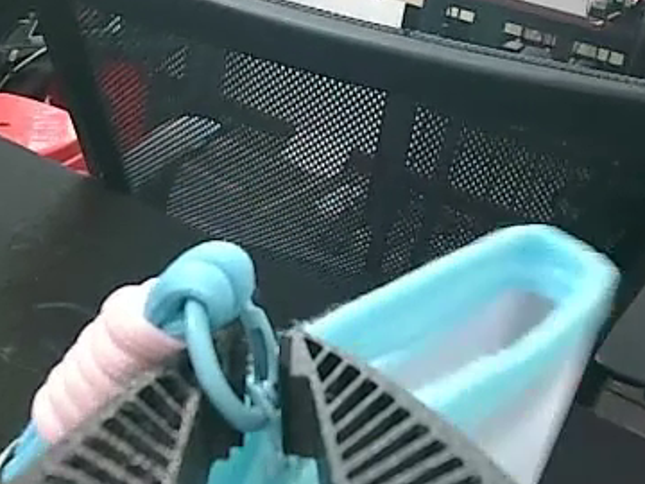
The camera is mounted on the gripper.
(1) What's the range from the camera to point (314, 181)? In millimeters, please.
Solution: Approx. 555 mm.
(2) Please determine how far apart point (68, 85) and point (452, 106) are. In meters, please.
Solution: Approx. 0.298 m.
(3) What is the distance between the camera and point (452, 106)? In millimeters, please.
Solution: Approx. 464 mm.
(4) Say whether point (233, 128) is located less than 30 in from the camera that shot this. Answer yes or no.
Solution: Yes.
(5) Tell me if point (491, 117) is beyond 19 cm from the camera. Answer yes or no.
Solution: Yes.
